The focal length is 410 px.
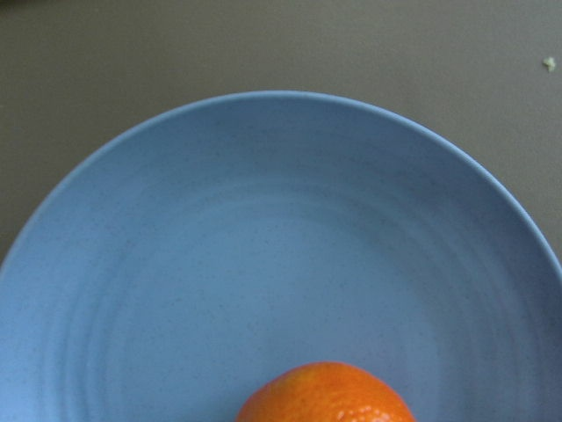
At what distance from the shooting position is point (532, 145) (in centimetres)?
17.8

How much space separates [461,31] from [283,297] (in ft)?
0.470

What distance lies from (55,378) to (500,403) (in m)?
0.181

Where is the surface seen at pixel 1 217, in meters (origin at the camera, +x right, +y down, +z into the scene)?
(-0.131, 0.004, 0.189)

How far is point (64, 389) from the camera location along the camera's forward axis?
0.169 metres

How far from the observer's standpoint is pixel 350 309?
0.174 m

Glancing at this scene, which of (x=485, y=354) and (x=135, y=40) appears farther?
(x=135, y=40)

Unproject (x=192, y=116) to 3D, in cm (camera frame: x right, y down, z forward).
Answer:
(-3.4, -3.6, 15.7)

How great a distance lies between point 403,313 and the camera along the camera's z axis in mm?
173

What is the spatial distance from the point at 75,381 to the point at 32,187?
0.089 meters

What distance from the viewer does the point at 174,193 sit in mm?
173

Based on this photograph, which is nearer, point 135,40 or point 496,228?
point 496,228

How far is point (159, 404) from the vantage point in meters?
0.174

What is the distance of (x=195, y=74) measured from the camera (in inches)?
7.38

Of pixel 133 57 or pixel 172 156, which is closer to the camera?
pixel 172 156

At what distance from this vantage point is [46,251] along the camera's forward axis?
0.160 meters

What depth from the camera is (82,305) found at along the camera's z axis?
17.1cm

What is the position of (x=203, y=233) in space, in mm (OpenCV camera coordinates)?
(-35, 10, 179)

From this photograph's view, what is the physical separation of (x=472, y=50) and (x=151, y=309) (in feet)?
0.601

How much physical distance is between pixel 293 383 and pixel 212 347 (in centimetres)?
4.8

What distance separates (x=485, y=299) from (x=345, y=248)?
0.059 metres
